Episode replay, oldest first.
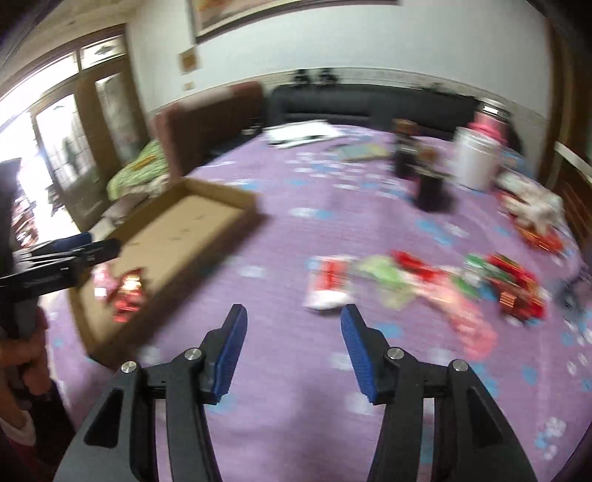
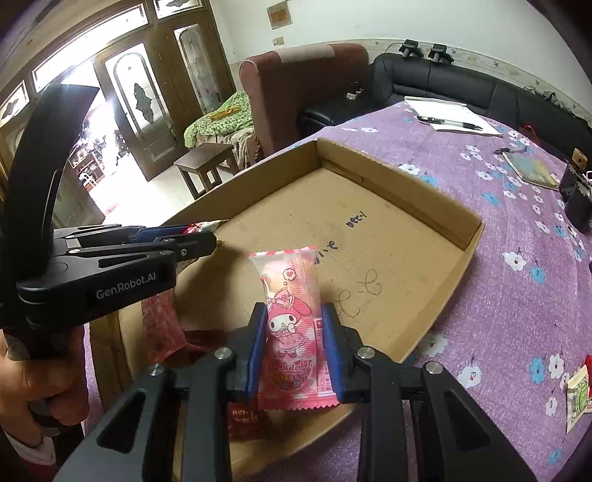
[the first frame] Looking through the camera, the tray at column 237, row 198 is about 33 cm away.
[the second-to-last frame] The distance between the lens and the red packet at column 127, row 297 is 21 cm.
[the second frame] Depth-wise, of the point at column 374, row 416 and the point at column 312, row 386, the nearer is the point at column 374, row 416.
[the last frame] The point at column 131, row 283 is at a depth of 8 cm.
